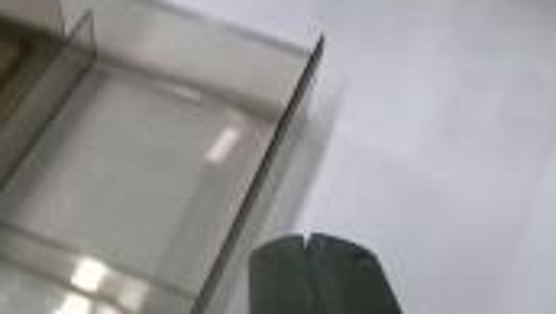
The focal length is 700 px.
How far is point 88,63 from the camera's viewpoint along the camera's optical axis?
21.7 cm

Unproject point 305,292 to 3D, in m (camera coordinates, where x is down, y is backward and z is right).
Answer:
(0.017, -0.085, 0.003)

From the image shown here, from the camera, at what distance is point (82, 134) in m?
0.198

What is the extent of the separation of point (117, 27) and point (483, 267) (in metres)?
0.126

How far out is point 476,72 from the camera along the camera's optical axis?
0.237 m

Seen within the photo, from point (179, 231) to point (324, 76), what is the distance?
0.245 feet

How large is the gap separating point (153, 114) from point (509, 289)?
110 millimetres

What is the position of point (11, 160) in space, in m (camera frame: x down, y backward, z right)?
(0.001, -0.189, -0.073)

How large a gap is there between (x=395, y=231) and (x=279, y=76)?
6.3 cm

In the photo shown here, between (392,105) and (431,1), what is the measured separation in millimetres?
56

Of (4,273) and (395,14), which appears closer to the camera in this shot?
(4,273)

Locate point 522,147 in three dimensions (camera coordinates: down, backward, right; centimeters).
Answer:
(-0.2, -21.7, 7.3)

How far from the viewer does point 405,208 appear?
196 millimetres

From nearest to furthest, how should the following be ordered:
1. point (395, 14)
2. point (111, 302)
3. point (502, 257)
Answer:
1. point (111, 302)
2. point (502, 257)
3. point (395, 14)

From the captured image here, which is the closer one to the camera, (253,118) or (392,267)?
(392,267)

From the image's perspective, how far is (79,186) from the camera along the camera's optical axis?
187 mm

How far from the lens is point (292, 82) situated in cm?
22.0

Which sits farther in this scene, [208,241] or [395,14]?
[395,14]

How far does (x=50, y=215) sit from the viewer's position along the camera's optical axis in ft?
0.590

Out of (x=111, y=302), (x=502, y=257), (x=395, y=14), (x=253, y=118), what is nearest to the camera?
(x=111, y=302)

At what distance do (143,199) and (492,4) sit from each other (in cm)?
14.8

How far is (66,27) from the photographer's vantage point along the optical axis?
213 millimetres

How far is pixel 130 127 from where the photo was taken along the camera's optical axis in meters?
0.202
